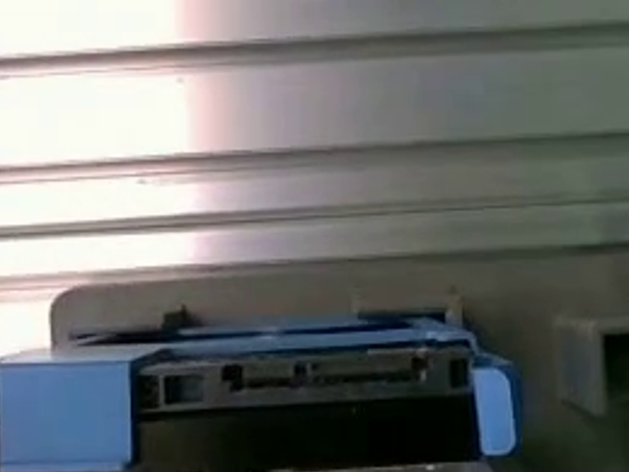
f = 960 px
1. I want to know how far the spot at pixel <277, 153> is from the blue bracket at <66, 407>. Measure in centimetres. Roughly is fine. Digits only.
17
2. From where this photo was taken, how far away is the spot at pixel <277, 153> (centimetres)? Roughly is fine. Digits only.
35
3. Is the blue bracket at <66, 407> farther from the camera than the spot at pixel <177, 59>? Yes or no?
No.
